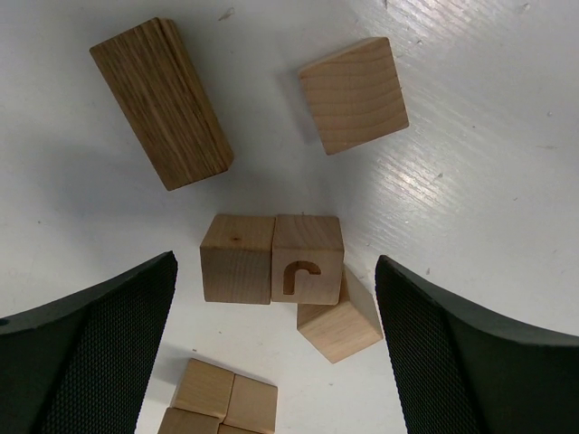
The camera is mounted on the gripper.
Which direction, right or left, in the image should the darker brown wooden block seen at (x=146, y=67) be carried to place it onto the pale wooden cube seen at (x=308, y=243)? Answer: Right.
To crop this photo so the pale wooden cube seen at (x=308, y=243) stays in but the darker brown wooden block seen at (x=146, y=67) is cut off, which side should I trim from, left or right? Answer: Left.
